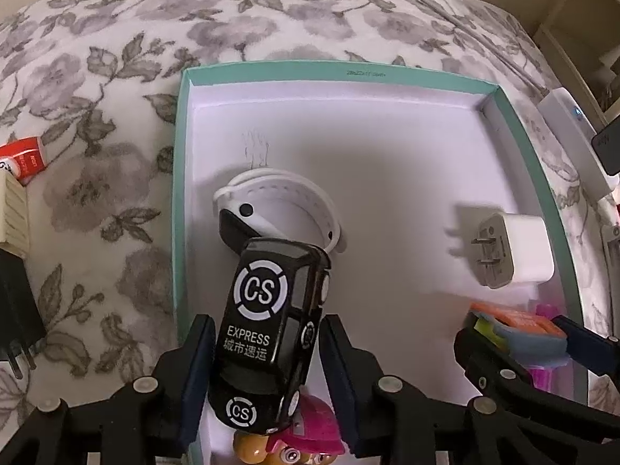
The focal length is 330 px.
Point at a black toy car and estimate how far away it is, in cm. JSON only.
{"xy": [272, 327], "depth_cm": 9.7}
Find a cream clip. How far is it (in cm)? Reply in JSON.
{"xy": [1, 216], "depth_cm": 14.0}
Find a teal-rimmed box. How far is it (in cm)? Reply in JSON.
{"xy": [341, 69], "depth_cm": 18.2}
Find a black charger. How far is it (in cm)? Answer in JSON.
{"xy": [1, 301], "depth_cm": 12.7}
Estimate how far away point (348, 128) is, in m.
0.192
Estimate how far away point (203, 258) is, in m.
0.163
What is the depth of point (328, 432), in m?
0.105
